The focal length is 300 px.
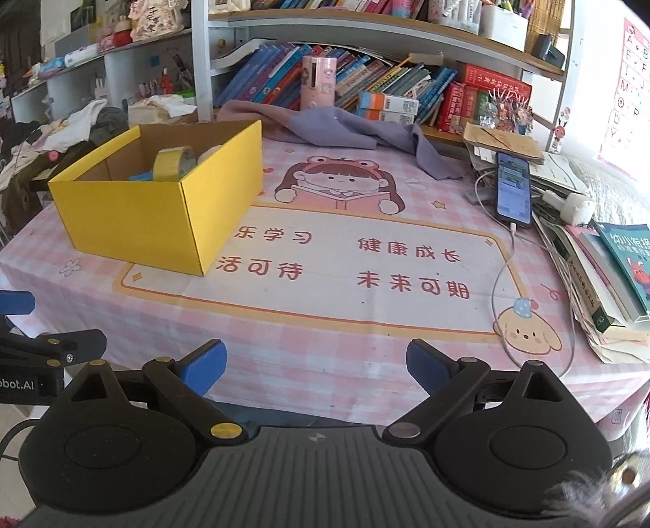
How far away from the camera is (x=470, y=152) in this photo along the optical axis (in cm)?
54.4

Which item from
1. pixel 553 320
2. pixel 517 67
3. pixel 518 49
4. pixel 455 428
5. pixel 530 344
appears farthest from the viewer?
pixel 517 67

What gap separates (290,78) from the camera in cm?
68.5

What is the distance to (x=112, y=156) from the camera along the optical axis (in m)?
0.383

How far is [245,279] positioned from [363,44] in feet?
2.708

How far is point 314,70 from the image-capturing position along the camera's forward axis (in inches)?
23.51

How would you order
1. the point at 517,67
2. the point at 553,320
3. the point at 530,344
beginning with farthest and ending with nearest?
1. the point at 517,67
2. the point at 553,320
3. the point at 530,344

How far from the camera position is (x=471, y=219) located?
454 millimetres

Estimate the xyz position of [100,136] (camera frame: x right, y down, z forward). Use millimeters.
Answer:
(-630, -396, 661)

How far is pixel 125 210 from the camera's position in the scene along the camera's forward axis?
278mm

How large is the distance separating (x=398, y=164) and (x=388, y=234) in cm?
26.8

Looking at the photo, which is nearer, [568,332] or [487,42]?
[568,332]

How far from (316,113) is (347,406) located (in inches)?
22.77

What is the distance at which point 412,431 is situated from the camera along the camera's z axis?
0.055m

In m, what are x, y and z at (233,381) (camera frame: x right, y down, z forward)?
(-0.096, 0.129, 0.330)

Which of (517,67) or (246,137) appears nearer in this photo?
(246,137)

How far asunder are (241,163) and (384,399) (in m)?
0.331

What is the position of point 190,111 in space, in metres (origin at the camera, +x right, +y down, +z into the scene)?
(-0.296, -0.380, 0.604)

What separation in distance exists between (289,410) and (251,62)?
82.7cm

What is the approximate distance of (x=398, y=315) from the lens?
303 mm

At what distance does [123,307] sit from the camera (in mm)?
290

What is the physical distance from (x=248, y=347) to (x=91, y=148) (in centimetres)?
81.8

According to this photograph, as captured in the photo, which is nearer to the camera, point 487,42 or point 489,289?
point 489,289
